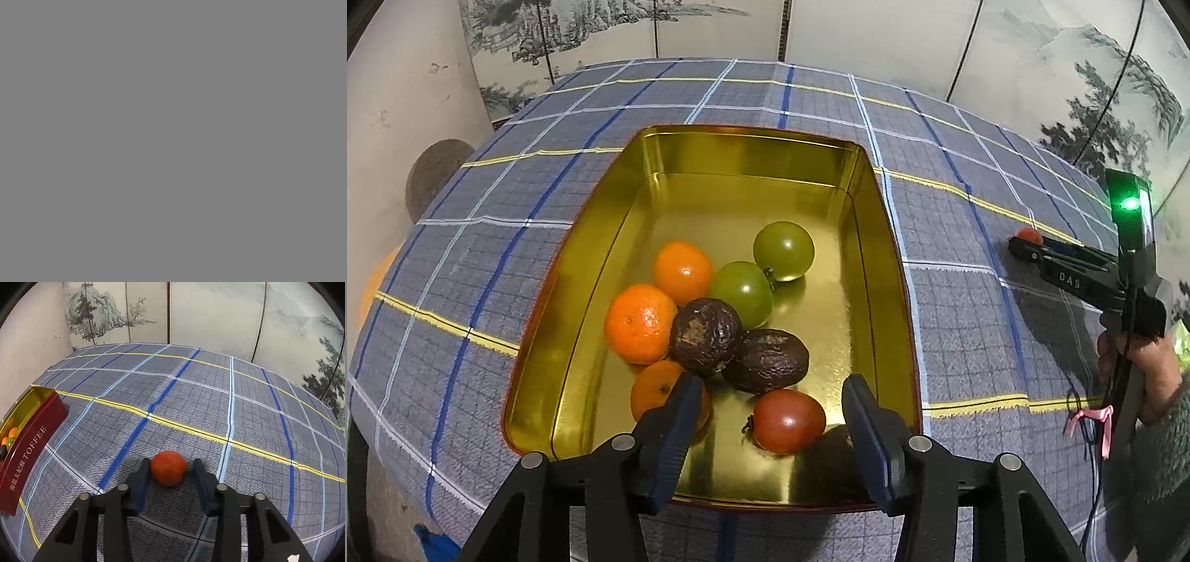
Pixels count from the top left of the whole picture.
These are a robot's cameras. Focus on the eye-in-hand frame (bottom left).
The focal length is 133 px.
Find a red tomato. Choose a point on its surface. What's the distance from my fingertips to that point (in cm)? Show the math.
Where the fingertips would meet: at (172, 464), depth ≈ 12.9 cm
Red tomato: at (168, 467), depth ≈ 10.0 cm
Ahead = object depth − fingertip depth = 10.0 − 12.9 = -2.9 cm
Right of the fingertips ≈ -0.3 cm
Down from the fingertips ≈ -0.5 cm
Straight-line distance = √(ahead² + right² + down²) = √((-2.9)² + (-0.3)² + (-0.5)²) = 3.0 cm
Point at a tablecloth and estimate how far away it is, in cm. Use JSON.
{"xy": [194, 403], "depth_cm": 18.7}
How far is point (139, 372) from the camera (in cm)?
25.1
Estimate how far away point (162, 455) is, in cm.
10.6
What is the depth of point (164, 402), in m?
0.186
